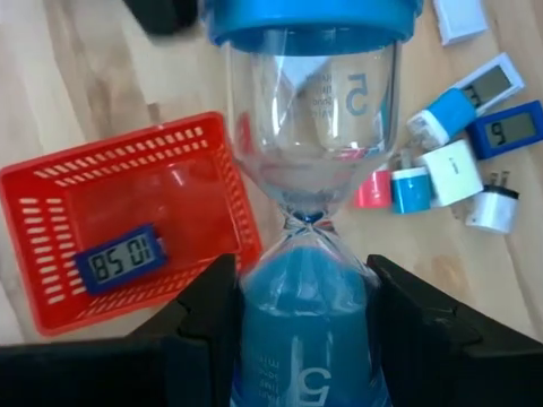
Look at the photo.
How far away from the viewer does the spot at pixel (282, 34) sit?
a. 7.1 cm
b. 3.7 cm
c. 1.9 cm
a
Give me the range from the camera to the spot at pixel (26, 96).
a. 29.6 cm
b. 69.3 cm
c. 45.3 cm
a
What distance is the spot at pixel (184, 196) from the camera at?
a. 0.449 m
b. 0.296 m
b
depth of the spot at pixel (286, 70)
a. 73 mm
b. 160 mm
a
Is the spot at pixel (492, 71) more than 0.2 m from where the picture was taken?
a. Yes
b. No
a
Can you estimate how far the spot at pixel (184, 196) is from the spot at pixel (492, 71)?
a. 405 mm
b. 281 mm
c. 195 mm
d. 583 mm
b
